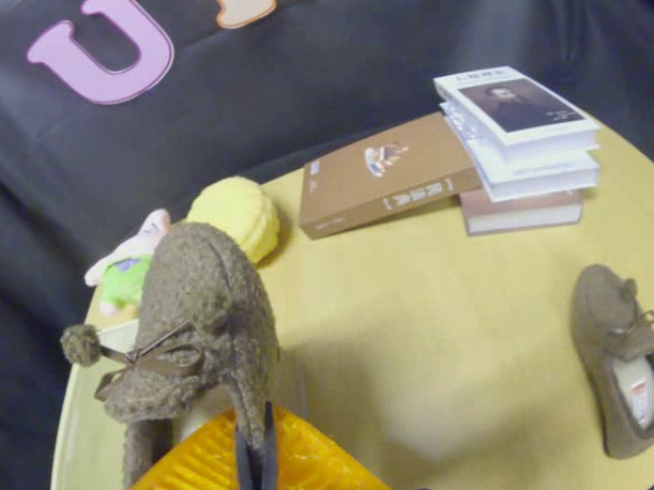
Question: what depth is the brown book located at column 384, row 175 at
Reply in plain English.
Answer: The photo places the brown book located at column 384, row 175 at a depth of 487 mm.

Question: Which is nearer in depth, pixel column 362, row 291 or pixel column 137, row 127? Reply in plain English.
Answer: Looking at pixel column 362, row 291 and pixel column 137, row 127, what sits nearer the lens is pixel column 362, row 291.

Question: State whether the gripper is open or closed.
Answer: The gripper looks closed on the edge of the fuzzy brown shoe.

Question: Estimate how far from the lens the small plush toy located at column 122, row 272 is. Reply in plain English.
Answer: From the viewpoint of this photo, the small plush toy located at column 122, row 272 is 491 mm away.

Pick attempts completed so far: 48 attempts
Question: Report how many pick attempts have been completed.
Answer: 48 attempts

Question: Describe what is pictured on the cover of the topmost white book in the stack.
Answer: It has a dark picture of a bearded man.

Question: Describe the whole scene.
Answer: A yellow table stands in front of a dark cloth with colourful letter shapes on it. On the table are several books, a round yellow object, a pink and green plush toy and a brown shoe. In the foreground, an orange gripper is at a second fuzzy brown shoe with a bow and pompoms.

